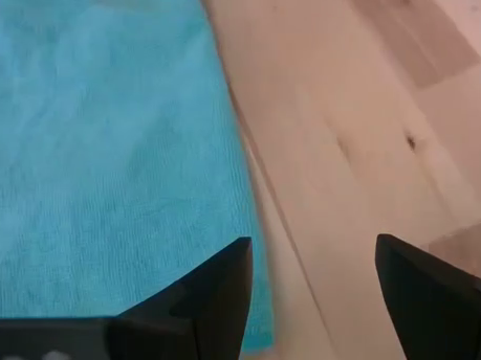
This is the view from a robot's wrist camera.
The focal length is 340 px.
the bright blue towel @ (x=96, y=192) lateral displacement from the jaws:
Left by 11.1cm.
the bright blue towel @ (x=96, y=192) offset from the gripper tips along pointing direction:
7.7cm.
